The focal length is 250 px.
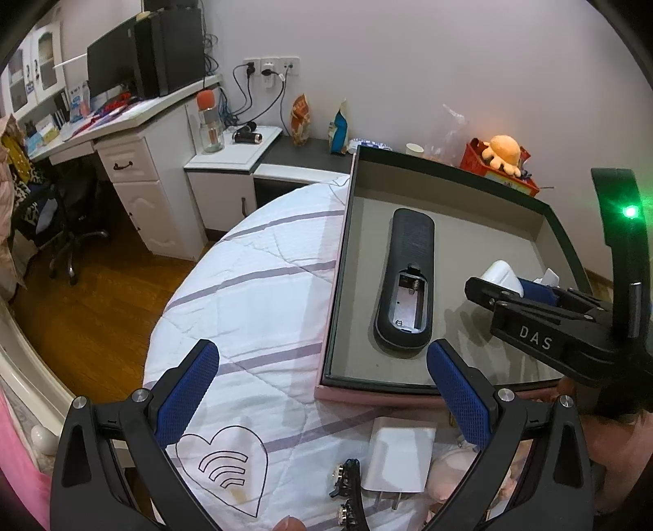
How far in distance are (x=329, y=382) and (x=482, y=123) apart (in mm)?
1180

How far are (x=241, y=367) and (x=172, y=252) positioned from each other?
1.11 metres

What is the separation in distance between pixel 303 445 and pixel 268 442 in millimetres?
22

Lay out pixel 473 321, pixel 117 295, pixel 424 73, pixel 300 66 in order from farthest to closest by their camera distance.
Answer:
pixel 117 295
pixel 300 66
pixel 424 73
pixel 473 321

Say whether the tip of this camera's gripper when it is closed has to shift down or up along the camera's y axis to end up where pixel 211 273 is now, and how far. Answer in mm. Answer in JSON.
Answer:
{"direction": "up", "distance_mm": 31}

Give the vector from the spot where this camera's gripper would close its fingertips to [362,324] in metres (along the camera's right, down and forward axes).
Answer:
(0.032, 0.007, 0.054)

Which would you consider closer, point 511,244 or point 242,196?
point 511,244

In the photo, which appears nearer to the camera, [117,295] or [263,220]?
[263,220]

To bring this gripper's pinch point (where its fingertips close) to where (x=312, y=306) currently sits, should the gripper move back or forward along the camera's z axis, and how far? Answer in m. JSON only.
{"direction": "forward", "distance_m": 0.063}

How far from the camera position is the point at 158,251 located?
3.483 feet

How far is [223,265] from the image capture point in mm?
213

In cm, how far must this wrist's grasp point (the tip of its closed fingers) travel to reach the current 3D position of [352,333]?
5.6

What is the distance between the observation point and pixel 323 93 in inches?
34.29

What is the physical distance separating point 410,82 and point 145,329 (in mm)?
1501

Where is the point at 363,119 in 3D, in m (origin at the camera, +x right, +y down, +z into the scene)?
(0.185, -0.641, 0.933)

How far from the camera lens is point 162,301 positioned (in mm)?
961

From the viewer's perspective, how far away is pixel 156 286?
100.2 cm

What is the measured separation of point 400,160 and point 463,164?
0.96 m

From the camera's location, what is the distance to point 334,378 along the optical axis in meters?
0.11

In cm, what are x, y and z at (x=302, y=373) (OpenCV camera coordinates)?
(-1.2, 7.2, 16.1)

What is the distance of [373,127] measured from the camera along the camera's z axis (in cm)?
95.2

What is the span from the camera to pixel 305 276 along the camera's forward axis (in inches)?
8.27

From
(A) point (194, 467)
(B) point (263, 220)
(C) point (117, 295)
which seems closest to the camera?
(A) point (194, 467)

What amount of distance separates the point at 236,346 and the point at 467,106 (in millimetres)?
1149

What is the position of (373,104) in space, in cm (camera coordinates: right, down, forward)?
(22.0, -68.2, 87.2)

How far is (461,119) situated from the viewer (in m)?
0.70
